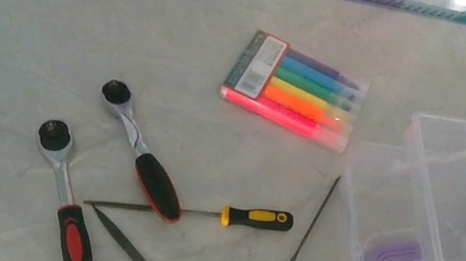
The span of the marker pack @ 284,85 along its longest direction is 13 cm.
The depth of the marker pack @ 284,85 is 44 cm.
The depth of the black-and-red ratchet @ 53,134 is 35 cm.
